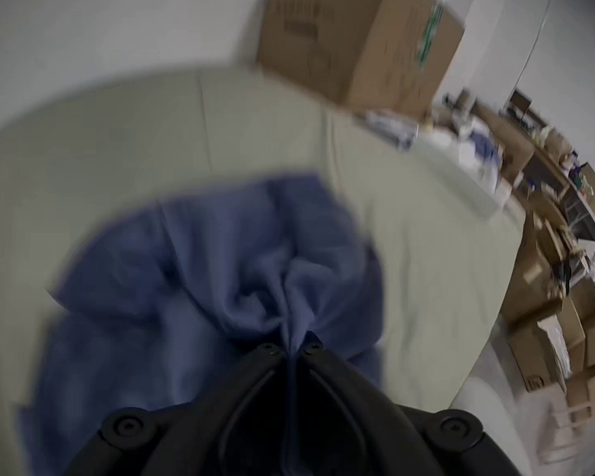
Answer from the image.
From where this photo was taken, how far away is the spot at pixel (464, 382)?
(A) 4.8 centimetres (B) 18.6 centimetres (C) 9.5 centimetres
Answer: (B) 18.6 centimetres
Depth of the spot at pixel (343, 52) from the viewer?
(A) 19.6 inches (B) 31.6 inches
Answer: (A) 19.6 inches
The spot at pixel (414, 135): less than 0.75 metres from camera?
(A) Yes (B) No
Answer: (A) Yes
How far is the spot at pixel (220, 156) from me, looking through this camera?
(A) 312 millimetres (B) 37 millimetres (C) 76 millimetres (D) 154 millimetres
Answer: (A) 312 millimetres
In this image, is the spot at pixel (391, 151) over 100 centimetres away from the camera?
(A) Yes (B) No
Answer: (B) No
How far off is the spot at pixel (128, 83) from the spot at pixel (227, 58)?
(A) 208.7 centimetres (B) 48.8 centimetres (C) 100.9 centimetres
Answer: (B) 48.8 centimetres
